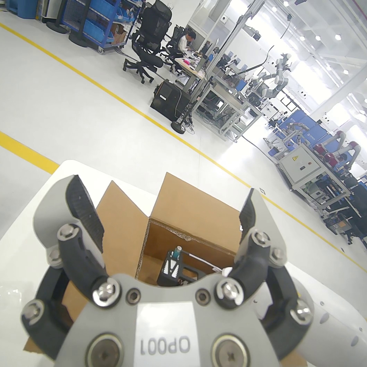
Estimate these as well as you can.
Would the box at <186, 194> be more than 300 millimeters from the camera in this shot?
Yes
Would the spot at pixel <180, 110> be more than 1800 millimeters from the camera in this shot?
Yes
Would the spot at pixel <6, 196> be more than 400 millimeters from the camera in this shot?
Yes
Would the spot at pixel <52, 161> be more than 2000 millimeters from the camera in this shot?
No
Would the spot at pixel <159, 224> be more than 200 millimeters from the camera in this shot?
Yes
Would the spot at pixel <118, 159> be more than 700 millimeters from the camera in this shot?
Yes
